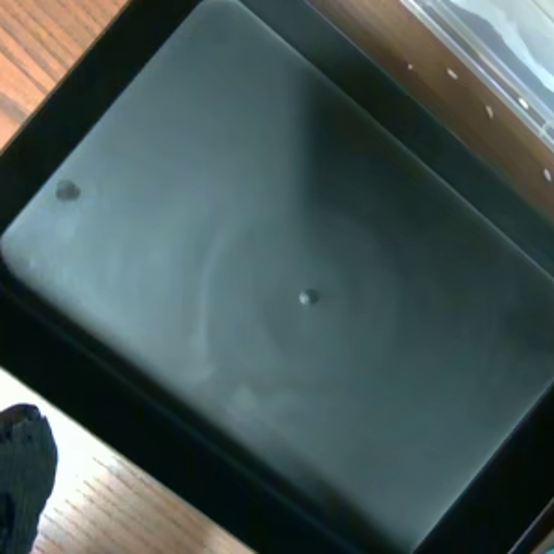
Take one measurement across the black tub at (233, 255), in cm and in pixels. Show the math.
Physical size: about 27.3 cm
Edges: (50, 98), (536, 513)
Apparent size = sqrt((536 - 50)^2 + (513 - 98)^2) = 639 px
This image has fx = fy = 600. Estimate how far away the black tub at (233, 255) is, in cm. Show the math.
Distance = focal length * physical size / apparent size = 600 * 27.3 / 639 = 25.6 cm
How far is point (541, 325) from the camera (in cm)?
29.7
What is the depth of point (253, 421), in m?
0.285
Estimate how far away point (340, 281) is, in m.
0.285
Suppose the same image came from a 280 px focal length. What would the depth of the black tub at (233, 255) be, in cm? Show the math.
Distance = focal length * physical size / apparent size = 280 * 27.3 / 639 = 12.0 cm
